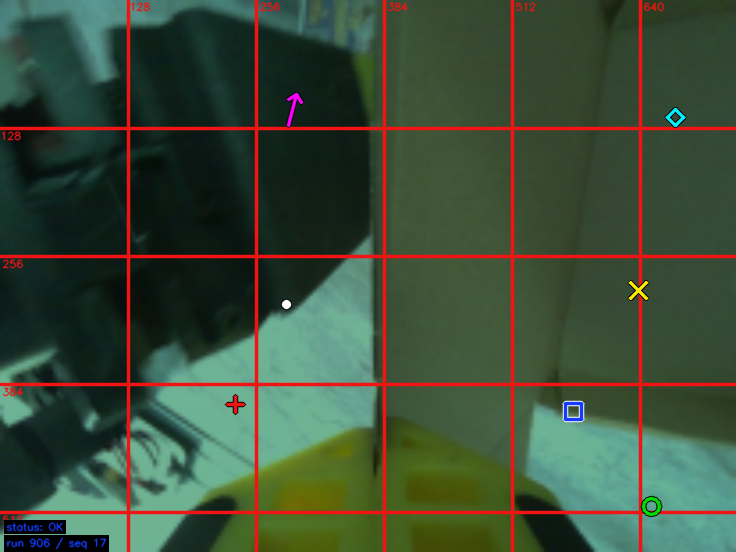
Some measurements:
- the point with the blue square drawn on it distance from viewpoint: 0.235 m.
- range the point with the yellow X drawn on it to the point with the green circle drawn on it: 0.141 m.
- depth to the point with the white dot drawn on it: 0.093 m.
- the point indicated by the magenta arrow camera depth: 0.088 m.
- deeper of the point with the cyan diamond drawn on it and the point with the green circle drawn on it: The point with the green circle drawn on it.
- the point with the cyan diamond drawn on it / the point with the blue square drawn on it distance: 0.154 m.
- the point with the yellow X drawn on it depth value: 0.240 m.
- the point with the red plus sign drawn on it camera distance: 0.359 m.
